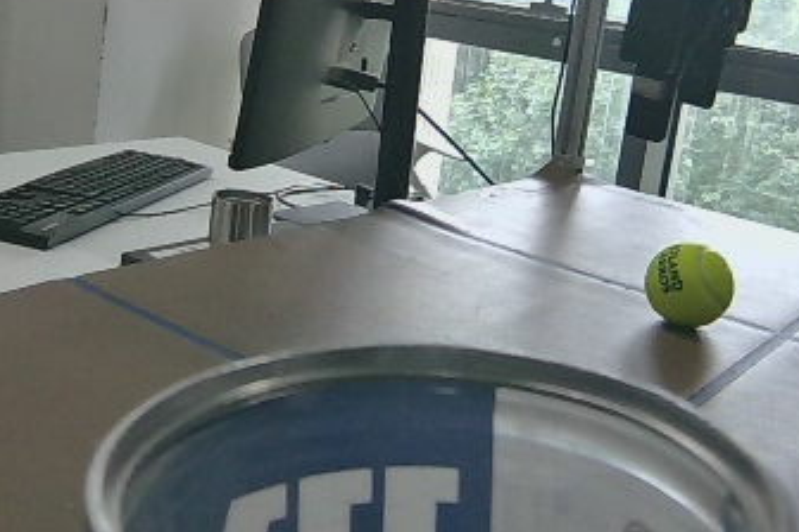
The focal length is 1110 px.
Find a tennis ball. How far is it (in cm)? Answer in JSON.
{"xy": [690, 283], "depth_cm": 85.2}
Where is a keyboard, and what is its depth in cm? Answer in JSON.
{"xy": [51, 210], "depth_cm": 127.9}
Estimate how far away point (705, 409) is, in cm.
71.4
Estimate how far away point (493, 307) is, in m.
0.869
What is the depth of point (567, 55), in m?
1.402
